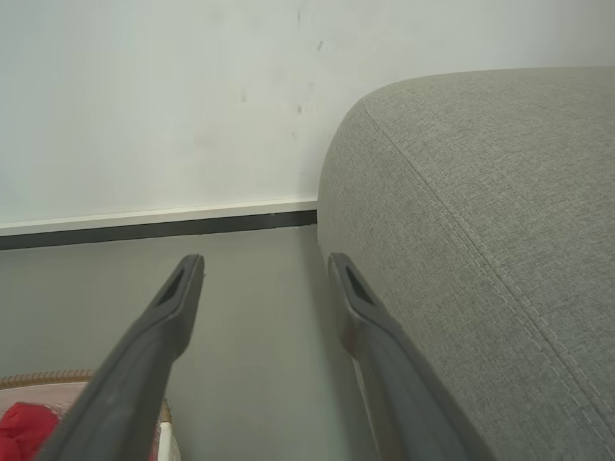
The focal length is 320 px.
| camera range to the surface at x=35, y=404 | 28 cm. |
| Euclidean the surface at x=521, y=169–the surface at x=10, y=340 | 71 cm. |
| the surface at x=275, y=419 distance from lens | 39 cm. |
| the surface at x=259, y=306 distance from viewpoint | 52 cm. |
